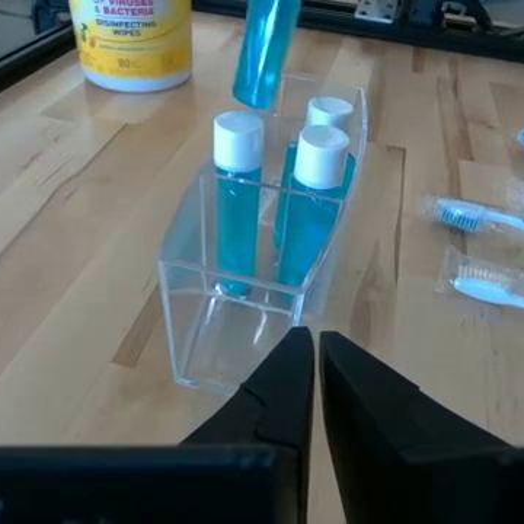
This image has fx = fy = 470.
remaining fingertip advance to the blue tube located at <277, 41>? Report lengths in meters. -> 0.122
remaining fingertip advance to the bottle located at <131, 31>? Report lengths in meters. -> 0.343
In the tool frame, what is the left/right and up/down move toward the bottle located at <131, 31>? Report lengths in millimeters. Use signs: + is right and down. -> -131, -107
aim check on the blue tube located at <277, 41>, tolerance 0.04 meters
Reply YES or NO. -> NO
